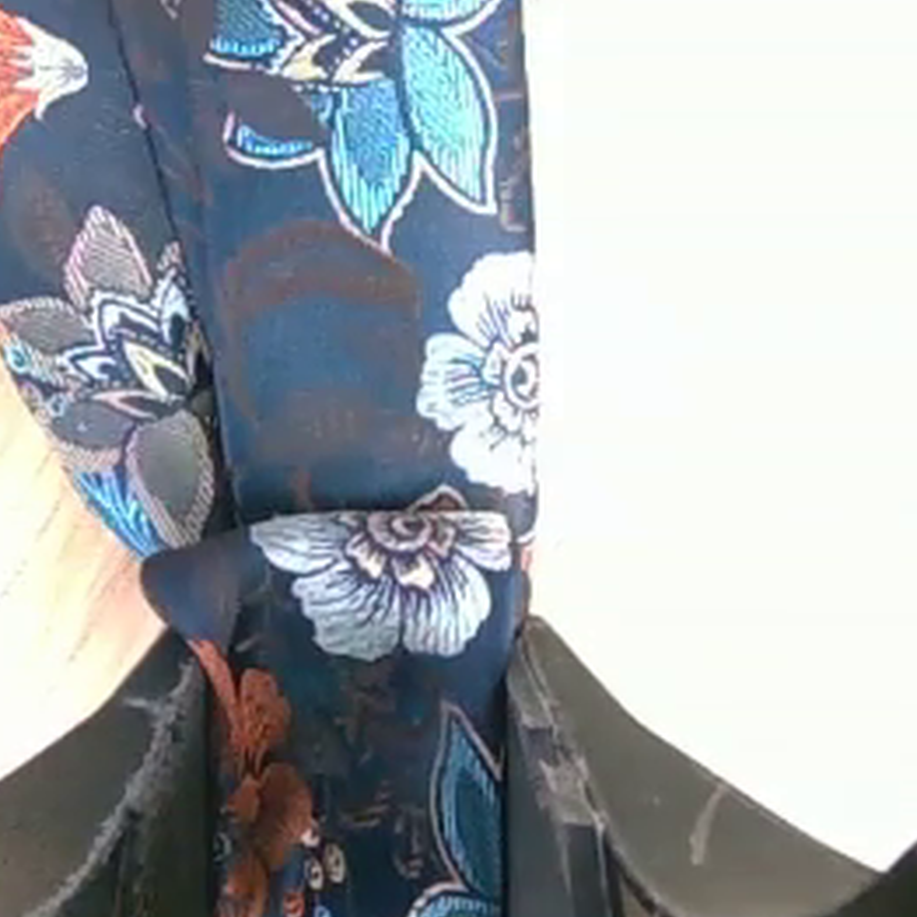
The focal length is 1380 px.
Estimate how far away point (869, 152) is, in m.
0.136
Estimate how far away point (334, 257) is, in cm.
12.5
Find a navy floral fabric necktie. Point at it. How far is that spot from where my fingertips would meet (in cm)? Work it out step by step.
Where the fingertips would meet: pixel (367, 621), depth ≈ 14.9 cm
Navy floral fabric necktie: pixel (222, 148), depth ≈ 12.3 cm
Forward = object depth − fingertip depth = 12.3 − 14.9 = -2.6 cm
Right of the fingertips ≈ -1.2 cm
Down from the fingertips ≈ -4.5 cm
Straight-line distance = √(forward² + right² + down²) = √((-2.6)² + (-1.2)² + (-4.5)²) = 5.3 cm
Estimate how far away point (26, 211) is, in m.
0.128
